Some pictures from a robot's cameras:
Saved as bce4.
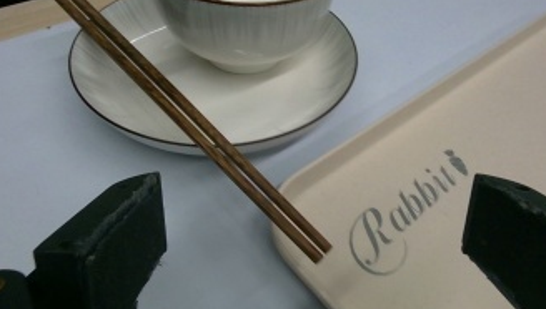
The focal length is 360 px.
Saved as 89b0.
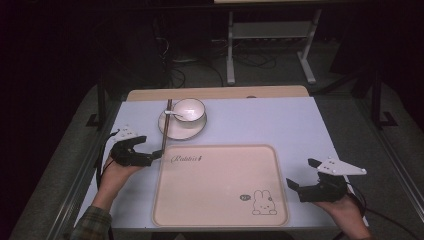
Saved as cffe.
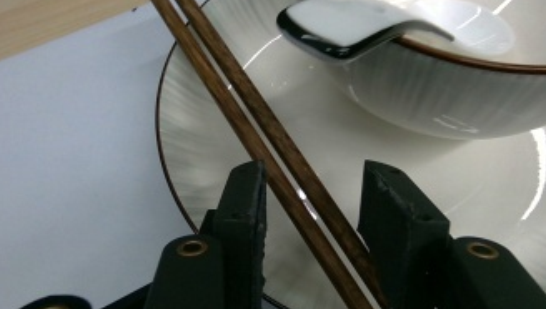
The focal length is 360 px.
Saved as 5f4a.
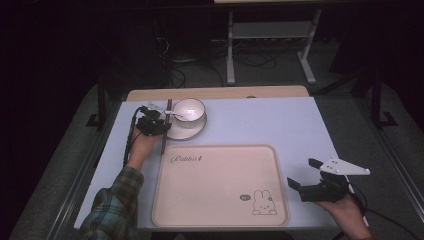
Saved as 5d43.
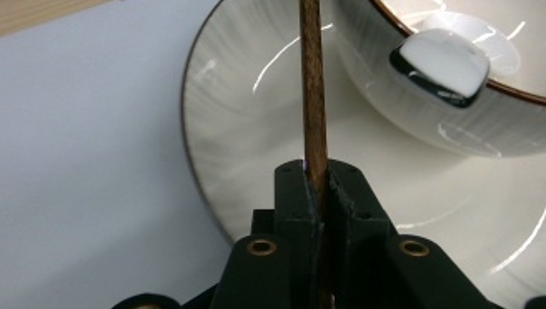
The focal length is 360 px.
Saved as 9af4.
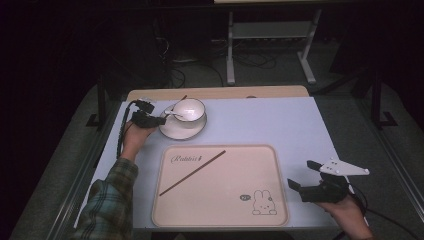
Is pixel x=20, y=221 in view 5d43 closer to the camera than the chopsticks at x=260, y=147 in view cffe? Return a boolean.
false
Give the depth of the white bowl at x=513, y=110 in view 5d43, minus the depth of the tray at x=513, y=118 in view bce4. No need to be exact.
-16 cm
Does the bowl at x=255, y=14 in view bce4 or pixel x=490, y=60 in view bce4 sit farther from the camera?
pixel x=490, y=60 in view bce4
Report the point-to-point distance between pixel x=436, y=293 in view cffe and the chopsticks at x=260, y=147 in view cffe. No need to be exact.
about 6 cm
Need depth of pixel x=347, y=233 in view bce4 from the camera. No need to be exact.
about 19 cm
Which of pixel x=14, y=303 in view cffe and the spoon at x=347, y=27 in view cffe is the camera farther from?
pixel x=14, y=303 in view cffe
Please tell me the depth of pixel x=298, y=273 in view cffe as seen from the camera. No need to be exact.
about 11 cm
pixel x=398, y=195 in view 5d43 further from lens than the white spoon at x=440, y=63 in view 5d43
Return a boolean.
true
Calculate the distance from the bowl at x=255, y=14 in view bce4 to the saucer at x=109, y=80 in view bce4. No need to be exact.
about 11 cm
